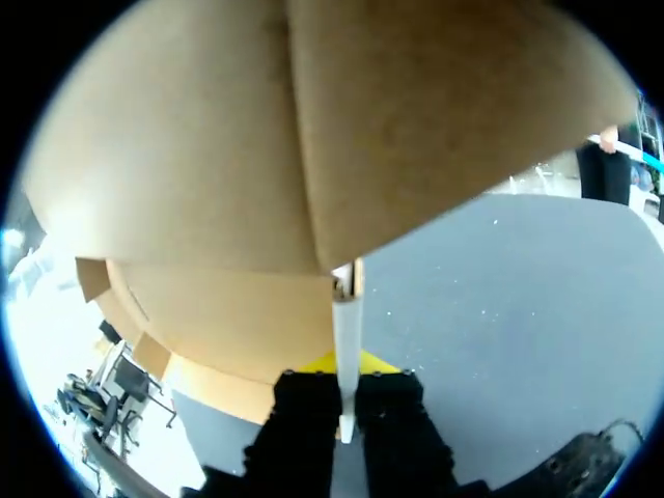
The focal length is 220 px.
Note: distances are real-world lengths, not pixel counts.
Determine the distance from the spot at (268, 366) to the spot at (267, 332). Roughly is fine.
4 centimeters
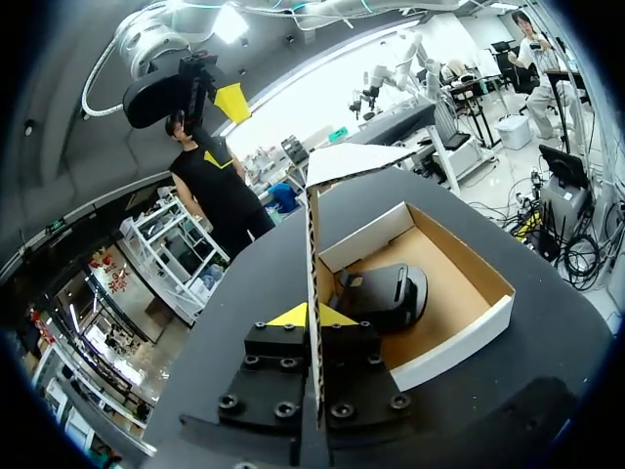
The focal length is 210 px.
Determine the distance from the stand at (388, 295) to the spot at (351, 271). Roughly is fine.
11 centimeters
